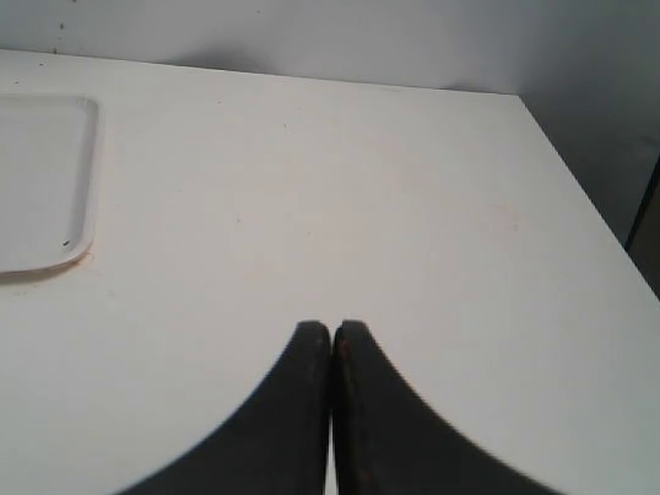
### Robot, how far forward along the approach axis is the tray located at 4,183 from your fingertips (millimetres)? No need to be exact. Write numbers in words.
Three hundred forty-nine millimetres.

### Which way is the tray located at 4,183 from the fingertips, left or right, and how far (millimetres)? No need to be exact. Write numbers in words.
Two hundred thirty-nine millimetres left.

